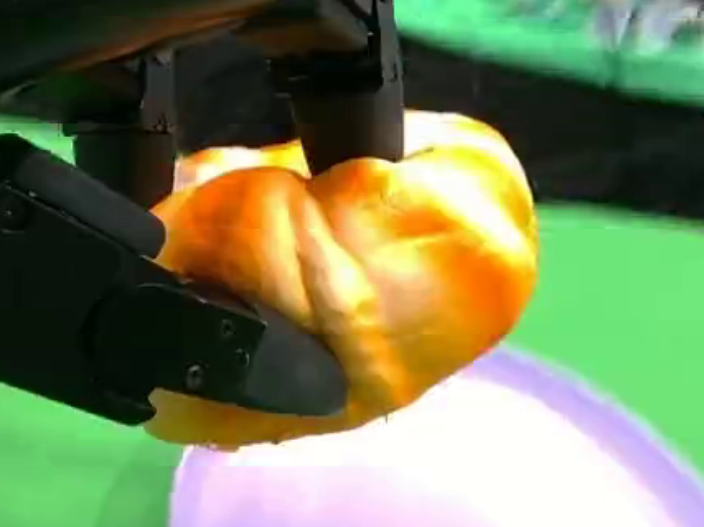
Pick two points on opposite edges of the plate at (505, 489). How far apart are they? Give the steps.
Actual span ≈ 20.3 cm
Edges: (182, 459), (678, 459)
Span in pixels = 678 - 182 = 496 px
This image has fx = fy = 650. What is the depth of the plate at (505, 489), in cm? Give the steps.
Distance = focal length · actual span / span in pixels = 650 · 20.3 / 496 = 26.6 cm
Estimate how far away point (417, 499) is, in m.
0.252
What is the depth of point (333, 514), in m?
0.241
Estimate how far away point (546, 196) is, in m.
0.843
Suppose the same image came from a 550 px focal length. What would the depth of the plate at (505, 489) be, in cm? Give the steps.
Distance = focal length · actual span / span in pixels = 550 · 20.3 / 496 = 22.5 cm
